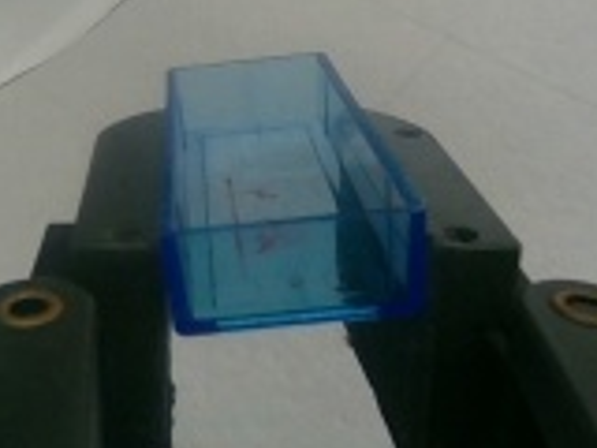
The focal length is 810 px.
Question: Does the camera see the spot at pixel (98, 102) from a shorter distance than the spot at pixel (270, 364)?
Answer: No.

Question: Say whether the spot at pixel (266, 308) is located less than 4 centimeters from the camera that shot this.
Answer: No.

Question: Estimate depth: the spot at pixel (468, 225).
Answer: 8.0 centimeters.

Question: Is the spot at pixel (5, 322) less than 15 centimeters away from where the picture was taken?
Answer: Yes.

